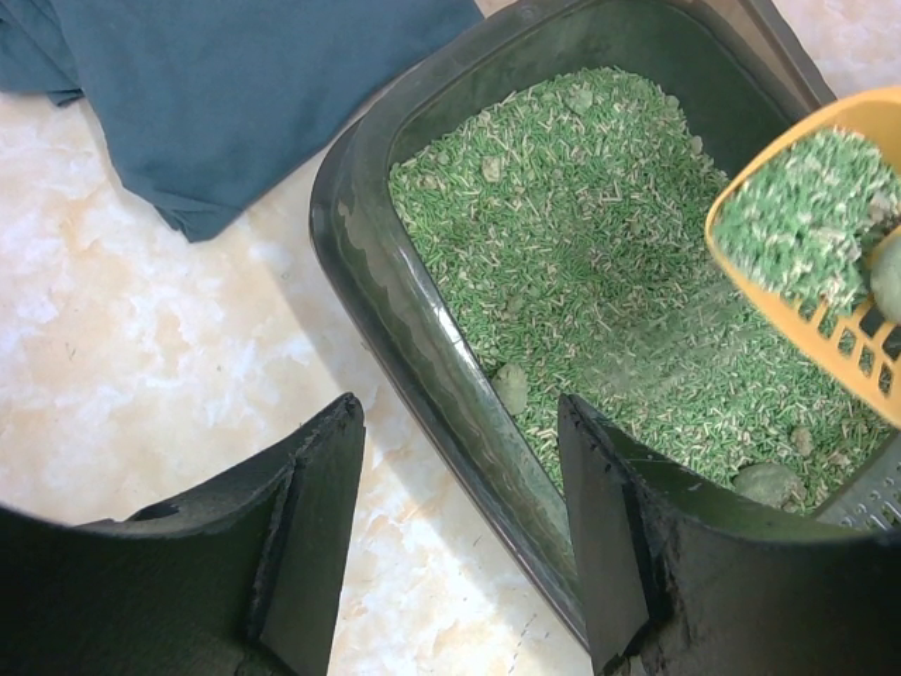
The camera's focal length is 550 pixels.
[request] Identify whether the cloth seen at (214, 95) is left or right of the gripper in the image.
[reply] Left.
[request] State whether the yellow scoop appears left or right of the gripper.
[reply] Right.
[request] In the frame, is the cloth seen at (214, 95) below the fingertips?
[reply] No.
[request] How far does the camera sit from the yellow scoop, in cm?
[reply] 20.0 cm.
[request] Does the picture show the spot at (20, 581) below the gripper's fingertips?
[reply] Yes.
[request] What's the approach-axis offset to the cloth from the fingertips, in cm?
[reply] 21.1 cm.
